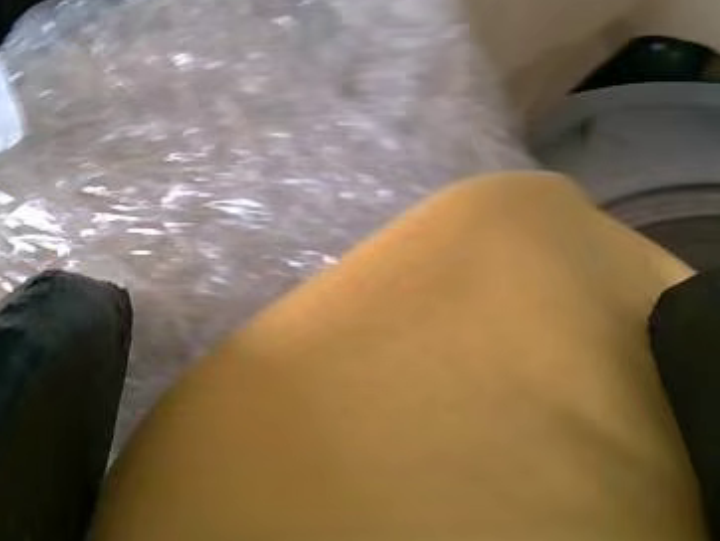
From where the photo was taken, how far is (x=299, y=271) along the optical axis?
106 mm

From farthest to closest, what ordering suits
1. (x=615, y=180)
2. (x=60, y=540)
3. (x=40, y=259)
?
1. (x=615, y=180)
2. (x=40, y=259)
3. (x=60, y=540)

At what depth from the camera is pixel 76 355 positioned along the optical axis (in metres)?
0.080

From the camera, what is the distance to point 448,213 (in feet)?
0.343

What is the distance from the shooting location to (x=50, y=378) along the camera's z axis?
2.88 inches

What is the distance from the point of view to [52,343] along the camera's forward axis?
2.99 inches

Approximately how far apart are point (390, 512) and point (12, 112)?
72 millimetres

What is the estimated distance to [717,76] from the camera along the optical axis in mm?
354

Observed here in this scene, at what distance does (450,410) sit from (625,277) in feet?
0.117

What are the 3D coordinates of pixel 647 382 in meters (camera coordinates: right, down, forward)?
(0.035, 0.014, 0.101)

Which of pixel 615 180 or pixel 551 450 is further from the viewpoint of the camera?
pixel 615 180

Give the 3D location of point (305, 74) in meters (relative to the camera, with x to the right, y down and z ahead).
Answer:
(-0.008, -0.028, 0.116)

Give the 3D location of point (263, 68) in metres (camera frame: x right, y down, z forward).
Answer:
(-0.014, -0.029, 0.116)

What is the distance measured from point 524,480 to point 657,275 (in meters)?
0.042

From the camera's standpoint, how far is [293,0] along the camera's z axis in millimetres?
124

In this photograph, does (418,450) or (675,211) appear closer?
(418,450)

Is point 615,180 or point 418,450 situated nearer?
point 418,450

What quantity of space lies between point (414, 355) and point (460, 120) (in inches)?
1.52

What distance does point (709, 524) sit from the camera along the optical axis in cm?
8.9

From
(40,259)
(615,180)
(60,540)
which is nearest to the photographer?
(60,540)

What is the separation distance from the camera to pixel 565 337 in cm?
10.1

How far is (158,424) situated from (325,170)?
41 mm

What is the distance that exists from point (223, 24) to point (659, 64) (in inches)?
10.95
